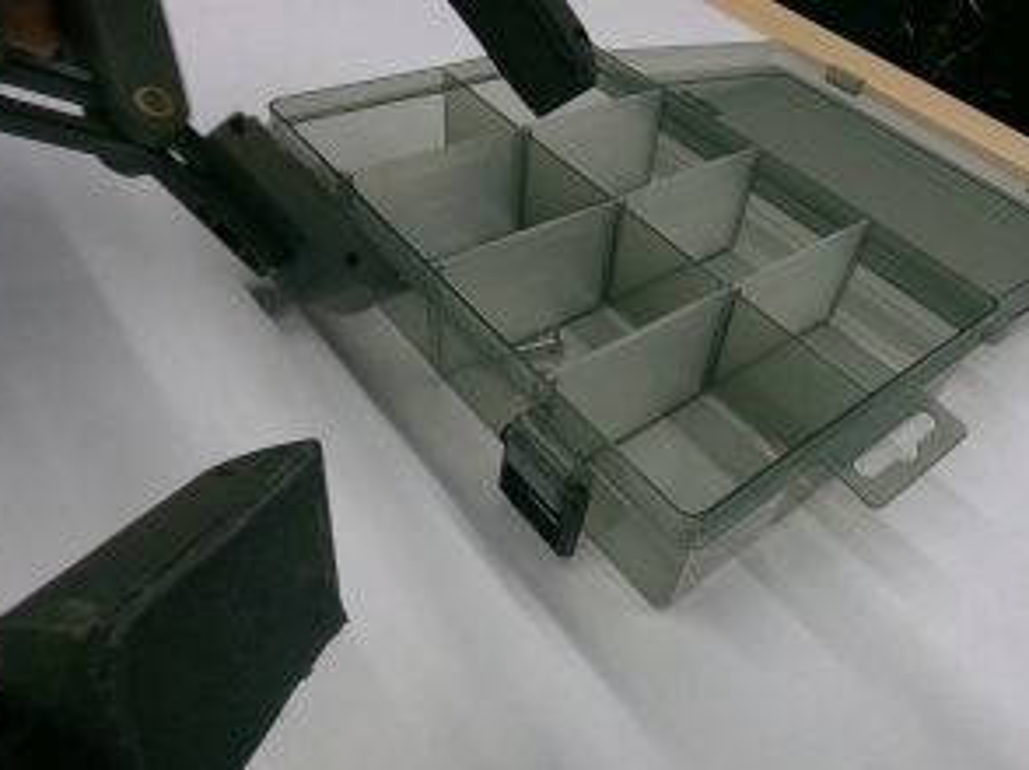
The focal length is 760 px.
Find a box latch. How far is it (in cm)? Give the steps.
Pixel: (544, 477)
Opposite edges: (500, 432), (582, 523)
Size in the image = √((582 - 500)² + (523 - 432)²) = 122 px
Real size ≈ 2.9 cm
Distance = focal length · real size / size in the image = 760 · 2.9 / 122 = 18.1 cm
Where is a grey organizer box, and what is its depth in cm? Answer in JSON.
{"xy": [719, 197], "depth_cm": 26.1}
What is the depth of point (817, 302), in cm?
25.1
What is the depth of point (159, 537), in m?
0.064
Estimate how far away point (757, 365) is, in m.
0.211
